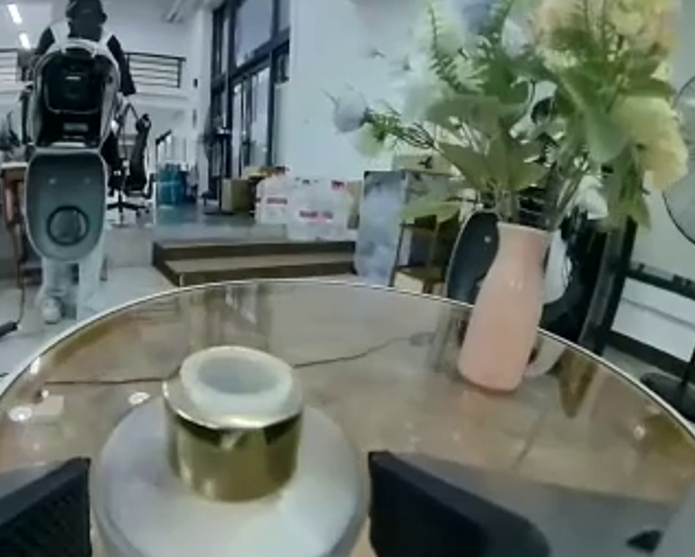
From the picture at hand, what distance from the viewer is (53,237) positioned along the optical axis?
861 millimetres

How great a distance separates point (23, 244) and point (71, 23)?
4.149 ft

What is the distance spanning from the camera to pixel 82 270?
3.533 ft

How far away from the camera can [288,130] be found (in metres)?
3.896

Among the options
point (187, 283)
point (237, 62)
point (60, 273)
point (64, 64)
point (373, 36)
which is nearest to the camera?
point (64, 64)

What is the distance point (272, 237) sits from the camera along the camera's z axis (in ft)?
8.609

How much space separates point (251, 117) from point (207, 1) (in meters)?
3.059

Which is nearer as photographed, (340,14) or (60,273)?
(60,273)

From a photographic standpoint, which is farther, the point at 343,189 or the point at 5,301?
the point at 343,189

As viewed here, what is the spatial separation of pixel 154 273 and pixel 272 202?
1385mm

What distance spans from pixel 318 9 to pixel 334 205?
2331mm

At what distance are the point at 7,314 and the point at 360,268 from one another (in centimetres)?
232.7

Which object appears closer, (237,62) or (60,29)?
(60,29)

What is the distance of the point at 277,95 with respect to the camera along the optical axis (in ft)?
14.835

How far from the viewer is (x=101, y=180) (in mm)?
947

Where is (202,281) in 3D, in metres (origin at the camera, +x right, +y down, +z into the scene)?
(-0.830, 0.013, 1.800)

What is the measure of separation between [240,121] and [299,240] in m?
3.758

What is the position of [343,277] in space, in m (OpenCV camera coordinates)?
(-0.030, -0.009, 2.555)

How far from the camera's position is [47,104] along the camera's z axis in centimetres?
78.7

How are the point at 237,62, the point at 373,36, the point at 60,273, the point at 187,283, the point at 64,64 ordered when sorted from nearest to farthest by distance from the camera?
the point at 64,64, the point at 60,273, the point at 187,283, the point at 373,36, the point at 237,62

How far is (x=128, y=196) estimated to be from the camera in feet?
10.125

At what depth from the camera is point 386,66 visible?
9.326 feet

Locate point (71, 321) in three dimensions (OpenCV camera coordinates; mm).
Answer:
(-1153, 176, 1066)
